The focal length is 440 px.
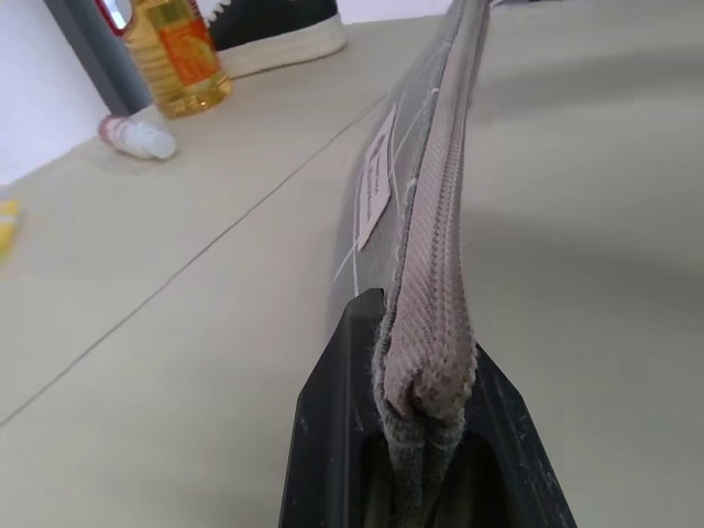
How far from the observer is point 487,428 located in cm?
5.9

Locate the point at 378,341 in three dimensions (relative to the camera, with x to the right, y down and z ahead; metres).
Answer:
(0.004, 0.012, 0.068)

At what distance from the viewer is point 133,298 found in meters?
0.267

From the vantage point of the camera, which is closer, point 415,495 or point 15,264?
point 415,495

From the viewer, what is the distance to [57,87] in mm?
771

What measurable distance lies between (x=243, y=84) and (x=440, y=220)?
1.915ft

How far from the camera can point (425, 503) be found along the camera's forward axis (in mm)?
61

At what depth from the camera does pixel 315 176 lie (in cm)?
32.9

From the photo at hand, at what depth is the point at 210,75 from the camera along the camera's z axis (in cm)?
52.6

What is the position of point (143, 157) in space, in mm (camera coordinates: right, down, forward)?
(-218, -113, 450)

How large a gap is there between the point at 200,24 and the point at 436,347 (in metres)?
0.567

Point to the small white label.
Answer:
(377, 182)

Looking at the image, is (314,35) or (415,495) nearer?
(415,495)

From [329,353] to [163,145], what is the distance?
0.420m

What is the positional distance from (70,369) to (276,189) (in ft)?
0.584

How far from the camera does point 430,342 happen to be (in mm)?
61

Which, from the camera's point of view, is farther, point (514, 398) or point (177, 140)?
point (177, 140)

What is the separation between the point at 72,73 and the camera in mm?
786
